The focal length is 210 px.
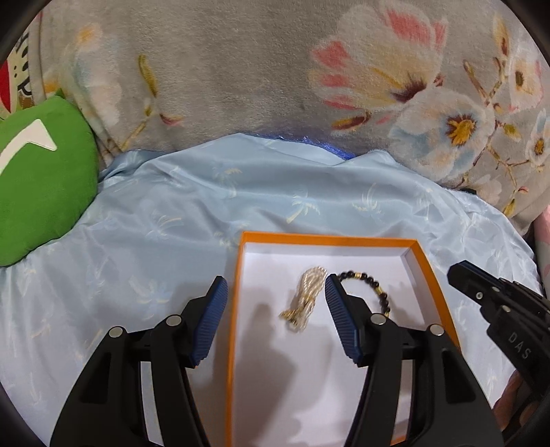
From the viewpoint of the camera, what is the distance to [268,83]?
22.4 cm

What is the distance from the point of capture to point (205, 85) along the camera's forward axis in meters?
0.222

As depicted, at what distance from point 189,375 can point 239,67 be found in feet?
1.050

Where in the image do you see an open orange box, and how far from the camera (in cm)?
[426, 268], 19.1 cm

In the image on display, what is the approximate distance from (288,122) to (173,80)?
0.562 ft

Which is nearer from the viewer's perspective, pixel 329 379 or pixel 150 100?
pixel 329 379

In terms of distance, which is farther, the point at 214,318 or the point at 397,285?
the point at 397,285

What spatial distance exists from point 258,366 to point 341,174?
213mm

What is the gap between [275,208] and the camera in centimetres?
24.6

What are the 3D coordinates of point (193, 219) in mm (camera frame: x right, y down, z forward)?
(-92, -5, 225)

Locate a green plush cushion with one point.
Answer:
[40, 178]

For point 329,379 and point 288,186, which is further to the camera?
point 288,186

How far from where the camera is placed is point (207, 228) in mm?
224

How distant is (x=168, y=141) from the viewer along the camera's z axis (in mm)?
283

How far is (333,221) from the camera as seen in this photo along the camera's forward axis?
24.0 cm

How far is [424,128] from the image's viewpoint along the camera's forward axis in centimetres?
23.9

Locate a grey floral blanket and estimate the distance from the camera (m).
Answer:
(240,68), 0.206 m

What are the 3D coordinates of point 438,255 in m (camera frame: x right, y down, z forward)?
(0.225, 0.045, 0.226)

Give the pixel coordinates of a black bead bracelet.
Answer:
[376,288]

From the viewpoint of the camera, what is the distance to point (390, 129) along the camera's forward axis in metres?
0.258

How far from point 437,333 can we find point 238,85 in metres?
0.298
